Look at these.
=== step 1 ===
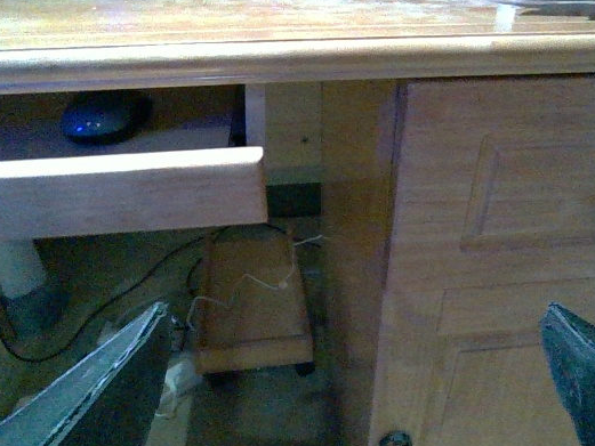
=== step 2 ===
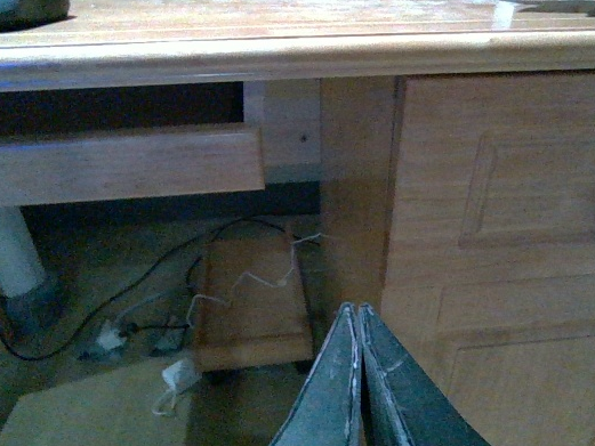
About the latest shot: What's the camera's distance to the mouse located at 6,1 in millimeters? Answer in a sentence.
The mouse located at 6,1 sits about 330 mm away.

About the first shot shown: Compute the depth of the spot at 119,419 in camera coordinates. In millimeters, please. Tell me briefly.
Looks like 80 mm.

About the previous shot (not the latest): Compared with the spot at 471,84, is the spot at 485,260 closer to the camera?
no

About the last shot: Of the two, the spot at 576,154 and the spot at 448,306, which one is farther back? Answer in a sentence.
It's the spot at 448,306.

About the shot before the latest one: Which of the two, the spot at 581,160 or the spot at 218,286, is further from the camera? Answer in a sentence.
I think the spot at 218,286.

